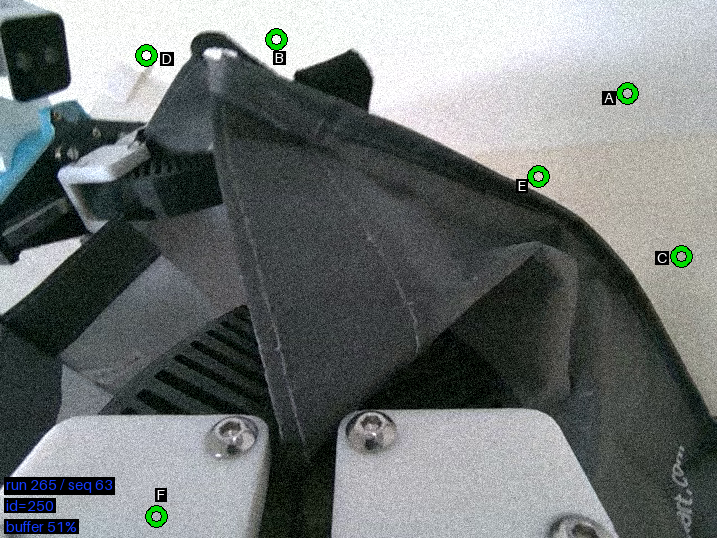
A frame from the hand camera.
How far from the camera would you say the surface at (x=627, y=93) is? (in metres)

The z-distance from the camera to the surface at (x=627, y=93) is 0.390 m.

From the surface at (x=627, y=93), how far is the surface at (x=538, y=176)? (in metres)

The estimated distance from the surface at (x=538, y=176) to the surface at (x=627, y=93) is 0.138 m.

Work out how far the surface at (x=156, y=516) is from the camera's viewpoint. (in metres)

From the lens, the surface at (x=156, y=516) is about 0.056 m away.

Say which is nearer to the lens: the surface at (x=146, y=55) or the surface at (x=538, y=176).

In this photo, of the surface at (x=146, y=55) and the surface at (x=538, y=176), the one closer to the camera is the surface at (x=538, y=176).

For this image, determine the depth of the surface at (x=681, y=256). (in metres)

The depth at the surface at (x=681, y=256) is 0.375 m.

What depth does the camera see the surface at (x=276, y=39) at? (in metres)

The surface at (x=276, y=39) lies at roughly 0.532 m from the camera.

